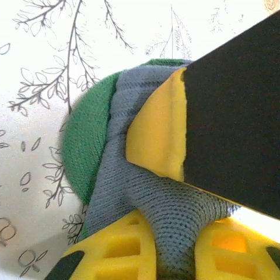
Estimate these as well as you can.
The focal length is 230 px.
Give the horizontal offset in the image from the fingertips to the grey-blue sock at (150, 192).
Left 0.8 cm.
For this image, determine the depth of the grey-blue sock at (150, 192).
7.7 cm.
For the tool to point directly at the grey-blue sock at (150, 192), does it move up or down in the camera picture?
Up.
